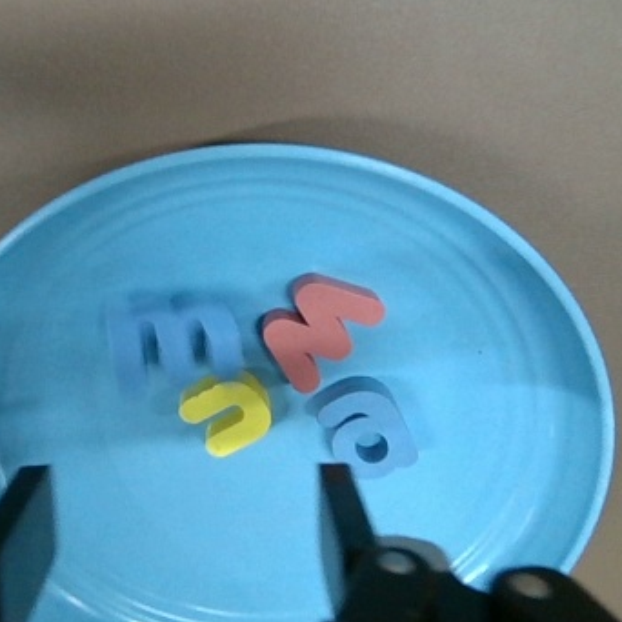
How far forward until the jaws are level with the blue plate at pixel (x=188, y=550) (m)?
0.064

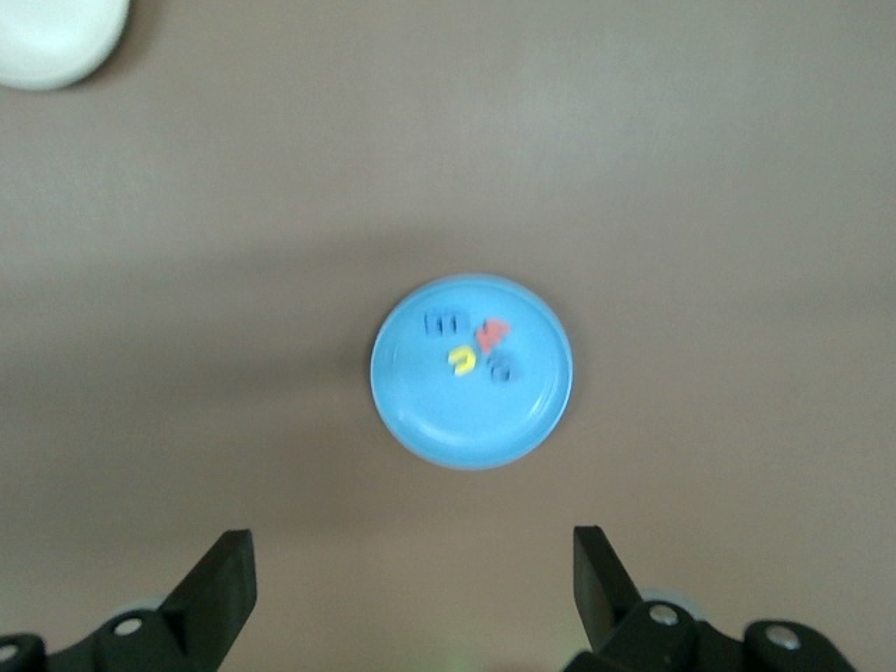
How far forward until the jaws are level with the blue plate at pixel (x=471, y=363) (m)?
0.380

